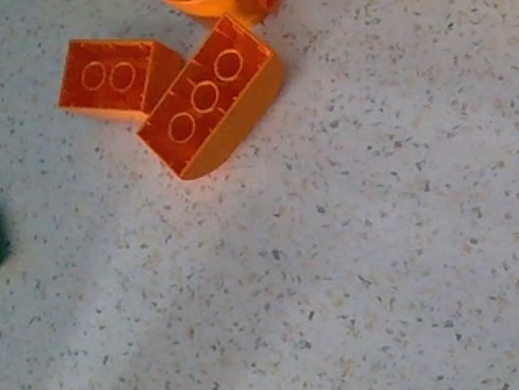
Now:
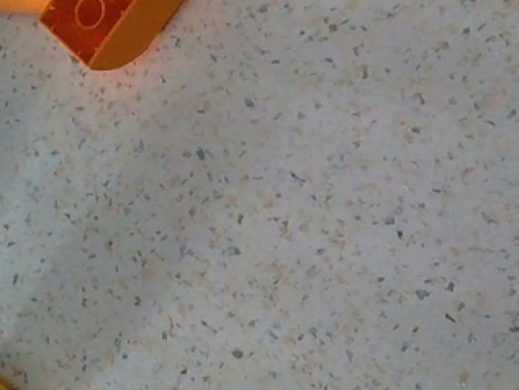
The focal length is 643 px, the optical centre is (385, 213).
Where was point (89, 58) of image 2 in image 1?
[180, 169]
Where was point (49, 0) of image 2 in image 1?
[147, 117]
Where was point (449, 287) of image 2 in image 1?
[504, 388]
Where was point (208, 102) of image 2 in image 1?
[284, 207]
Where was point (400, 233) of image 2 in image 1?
[458, 336]
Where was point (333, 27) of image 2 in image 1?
[397, 143]
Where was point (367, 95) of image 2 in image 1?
[429, 207]
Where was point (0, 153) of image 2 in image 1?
[95, 244]
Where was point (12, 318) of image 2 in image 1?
out of view
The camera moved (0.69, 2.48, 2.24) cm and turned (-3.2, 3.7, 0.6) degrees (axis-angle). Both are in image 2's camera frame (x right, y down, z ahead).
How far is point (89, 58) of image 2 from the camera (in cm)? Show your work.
In image 1: (180, 169)
Lens distortion: small
With the camera's turn undone = (180, 169) rotated by (3.2, -3.7, -0.6) degrees = (131, 134)
Shift in y = 134 - 58 = 76 px
Pixels from centre = 134 - 213 = -79 px
Depth = (focal length * move down - pixels from centre * move ahead) / shift = (643 * 2.48 - (-79) * 2.24) / 76 = (1594.64 - (-176.96)) / 76 = 1771.6 / 76 = 23.3 cm
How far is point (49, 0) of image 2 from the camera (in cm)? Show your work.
In image 1: (147, 117)
Lens distortion: small
With the camera's turn undone = (147, 117) rotated by (3.2, -3.7, -0.6) degrees = (95, 80)
Shift in y = 80 - 0 = 80 px
Pixels from centre = 80 - 213 = -133 px
Depth = (focal length * move down - pixels from centre * move ahead) / shift = (643 * 2.48 - (-133) * 2.24) / 80 = (1594.64 - (-297.92)) / 80 = 1892.56 / 80 = 23.7 cm
